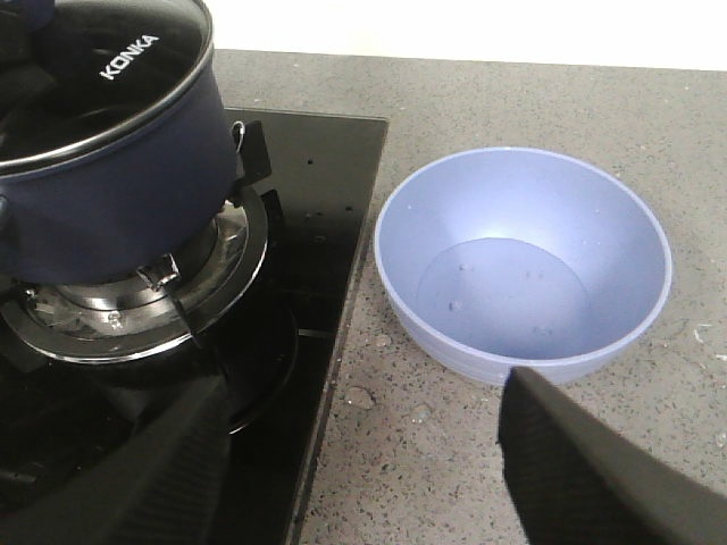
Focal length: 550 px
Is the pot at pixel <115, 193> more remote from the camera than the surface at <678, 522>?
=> yes
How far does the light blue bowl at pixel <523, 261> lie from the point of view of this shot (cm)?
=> about 36 centimetres
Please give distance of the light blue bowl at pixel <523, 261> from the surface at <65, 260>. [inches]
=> about 10 inches
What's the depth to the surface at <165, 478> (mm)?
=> about 80 millimetres
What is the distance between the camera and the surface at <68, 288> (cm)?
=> about 34 centimetres
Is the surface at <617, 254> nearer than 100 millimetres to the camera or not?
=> no
